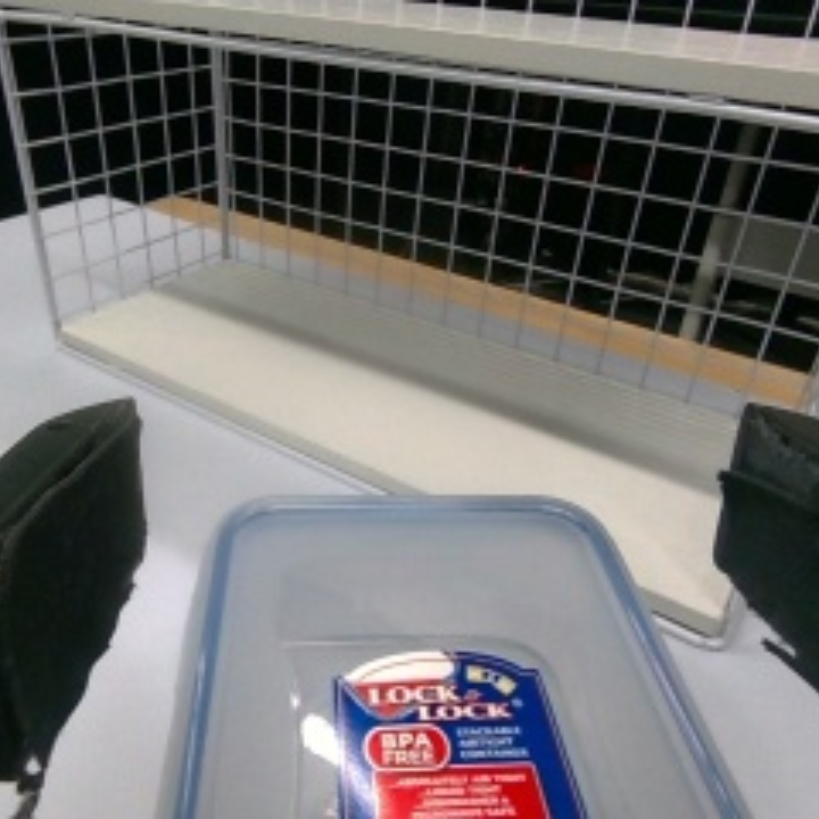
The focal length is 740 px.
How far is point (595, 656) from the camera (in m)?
0.194
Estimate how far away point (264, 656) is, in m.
0.188
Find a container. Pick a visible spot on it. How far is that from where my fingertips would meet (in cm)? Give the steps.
Where the fingertips would meet: pixel (415, 452), depth ≈ 11.2 cm
Container: pixel (455, 667), depth ≈ 18.6 cm
Forward = object depth - fingertip depth = 18.6 - 11.2 = 7.4 cm
Right of the fingertips ≈ 1.6 cm
Down from the fingertips ≈ 5.8 cm
Distance = sqrt(forward^2 + right^2 + down^2) = sqrt(7.4^2 + 1.6^2 + 5.8^2) = 9.5 cm
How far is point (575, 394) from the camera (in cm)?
41.4
